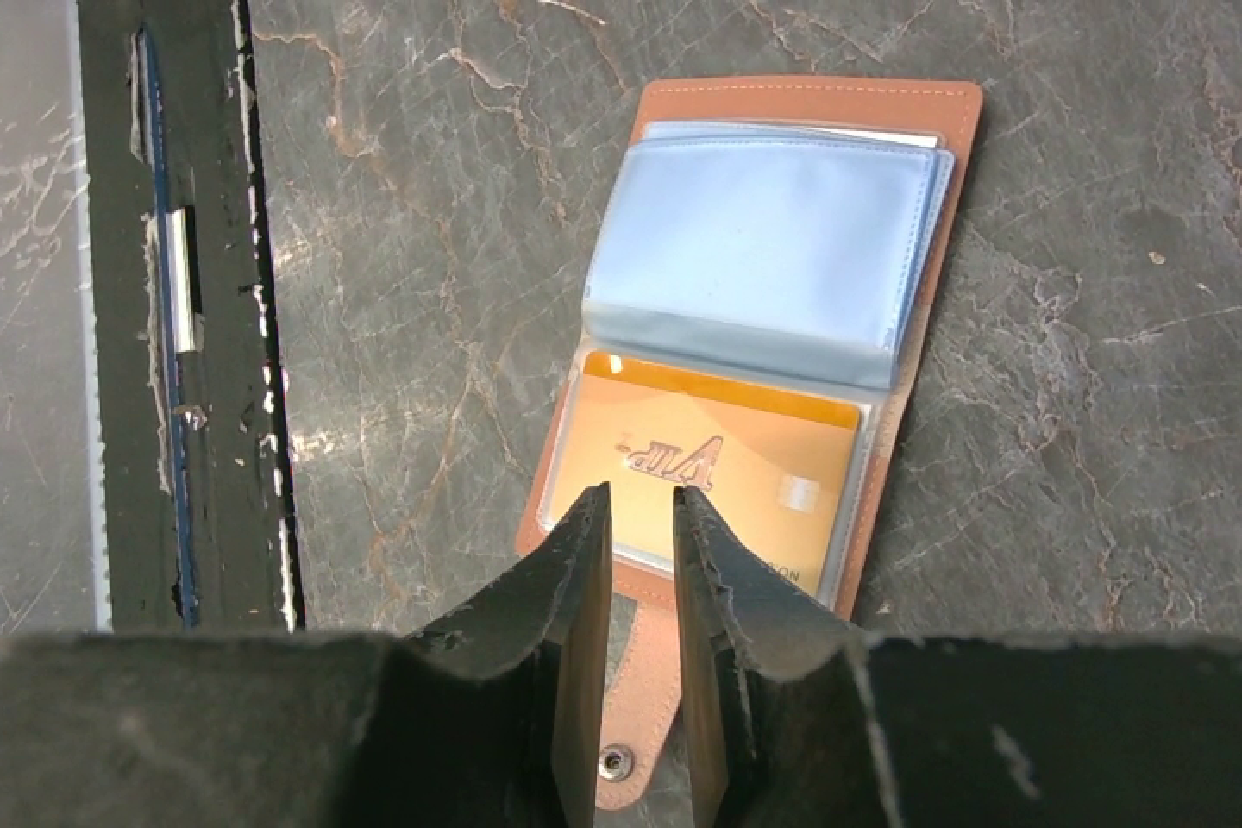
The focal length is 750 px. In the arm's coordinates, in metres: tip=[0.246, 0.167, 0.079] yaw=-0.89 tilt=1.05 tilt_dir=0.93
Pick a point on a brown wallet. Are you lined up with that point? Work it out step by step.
Brown wallet: pixel (934, 107)
Going straight down, the gripper lands at: (745, 499)
Gap right in the picture: about 0.057 m
Gap up in the picture: about 0.102 m
Picture right, in the arm's axes = (cos(yaw), sin(yaw)) = (cos(-0.89), sin(-0.89)) = (0.629, -0.777)
Picture up, in the arm's axes = (-sin(yaw), cos(yaw)) = (0.777, 0.629)
Move = gap right * picture right + gap up * picture up = 0.057 * (0.629, -0.777) + 0.102 * (0.777, 0.629) = (0.115, 0.020) m
Target = tip + move = (0.246, 0.167) + (0.115, 0.020) = (0.361, 0.187) m
Distance to move = sqrt(0.115^2 + 0.020^2) = 0.117 m
Lined up (within 0.02 m)? 0.117 >= 0.02, so no
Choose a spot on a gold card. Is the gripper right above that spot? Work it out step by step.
Gold card: pixel (670, 426)
Going straight down, the gripper lands at: (745, 499)
Gap right in the picture: about -0.018 m
Gap up in the picture: about 0.021 m
Picture right, in the arm's axes = (cos(yaw), sin(yaw)) = (cos(-0.89), sin(-0.89)) = (0.629, -0.777)
Picture up, in the arm's axes = (-sin(yaw), cos(yaw)) = (0.777, 0.629)
Move = gap right * picture right + gap up * picture up = -0.018 * (0.629, -0.777) + 0.021 * (0.777, 0.629) = (0.005, 0.027) m
Target = tip + move = (0.246, 0.167) + (0.005, 0.027) = (0.251, 0.194) m
Distance to move = sqrt(0.005^2 + 0.027^2) = 0.027 m
Lined up (within 0.02 m)? 0.027 >= 0.02, so no
